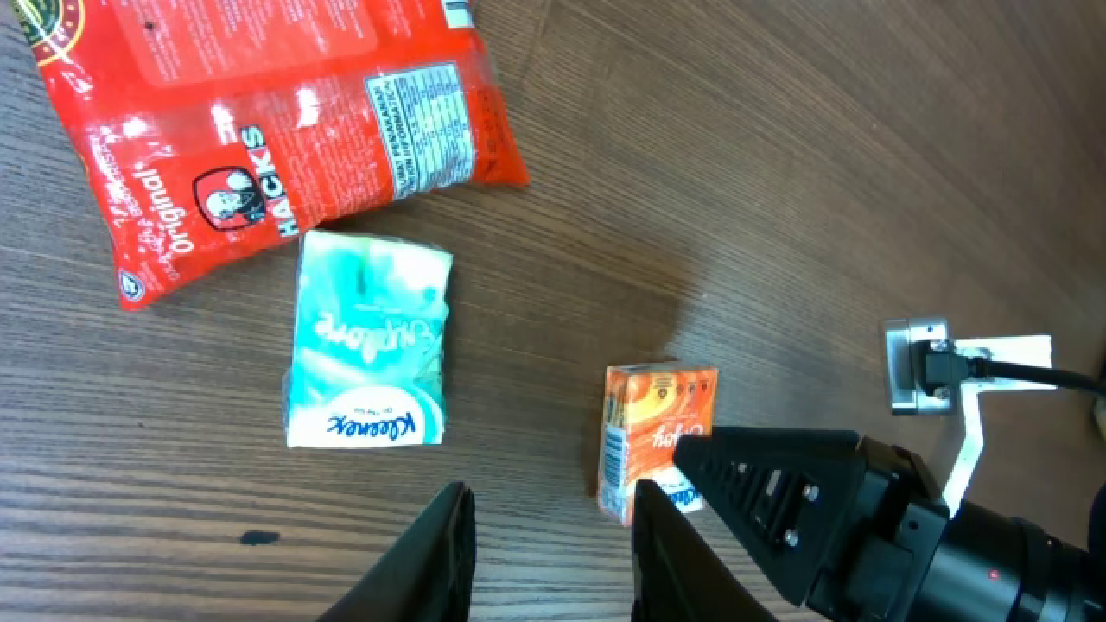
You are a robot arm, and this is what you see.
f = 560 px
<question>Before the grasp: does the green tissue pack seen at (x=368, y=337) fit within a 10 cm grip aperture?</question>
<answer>Yes</answer>
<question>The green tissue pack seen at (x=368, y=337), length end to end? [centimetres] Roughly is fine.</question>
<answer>7</answer>
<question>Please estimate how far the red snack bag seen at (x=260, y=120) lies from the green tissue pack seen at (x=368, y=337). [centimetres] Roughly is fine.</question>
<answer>7</answer>
